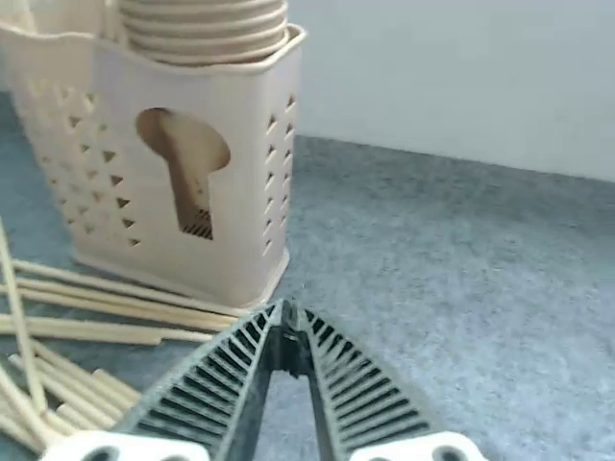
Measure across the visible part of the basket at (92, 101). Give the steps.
Real size ~ 14.4 cm
Opposite edges: (37, 158), (291, 166)
Apparent size = sqrt((291 - 37)**2 + (166 - 158)**2) = 254 px
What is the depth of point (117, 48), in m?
0.182
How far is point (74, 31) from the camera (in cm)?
25.4
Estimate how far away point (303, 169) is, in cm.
42.5
